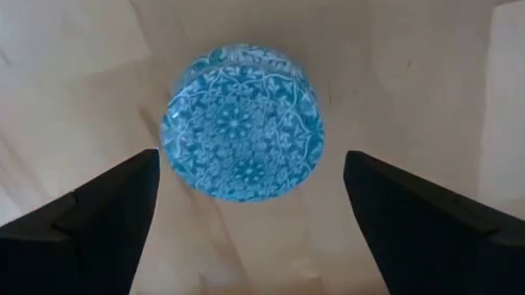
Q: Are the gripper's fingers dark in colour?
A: Yes, they are black
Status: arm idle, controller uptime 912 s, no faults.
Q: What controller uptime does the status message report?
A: The controller uptime is 912 s.
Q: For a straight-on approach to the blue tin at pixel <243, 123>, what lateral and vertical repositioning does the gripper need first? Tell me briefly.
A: Roughly 0.4cm left and 1.0cm up.
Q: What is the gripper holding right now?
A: Nothing
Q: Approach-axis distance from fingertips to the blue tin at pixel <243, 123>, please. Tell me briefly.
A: That'd be 0.9cm.
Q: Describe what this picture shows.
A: A round blue object with a white floral pattern sits on a tan surface, with a gripper finger on either side of the view.
